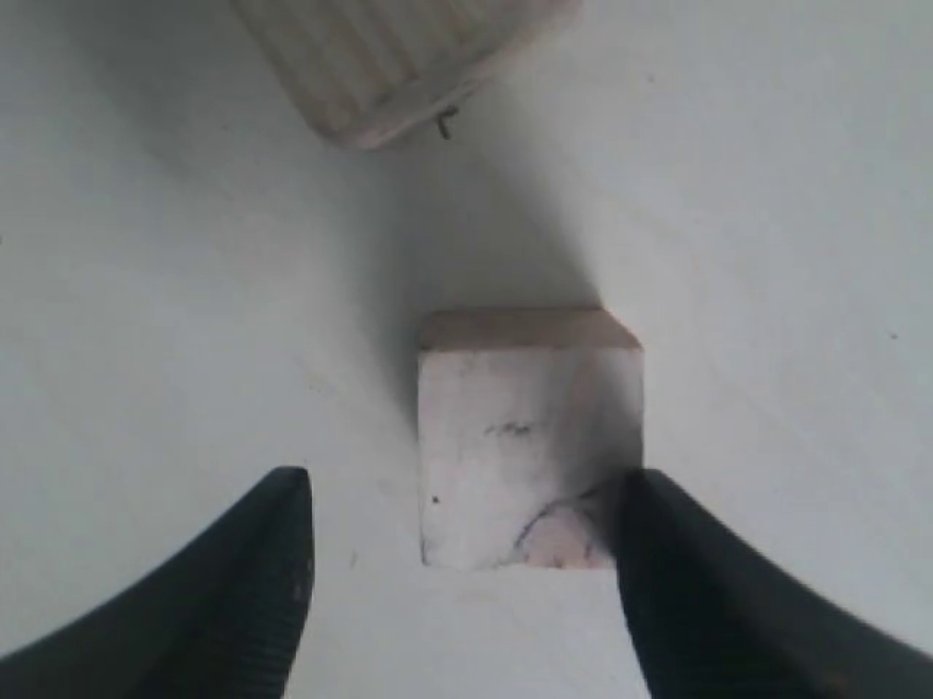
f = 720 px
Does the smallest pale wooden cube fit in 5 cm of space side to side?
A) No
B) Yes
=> B
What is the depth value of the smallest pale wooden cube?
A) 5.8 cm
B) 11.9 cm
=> B
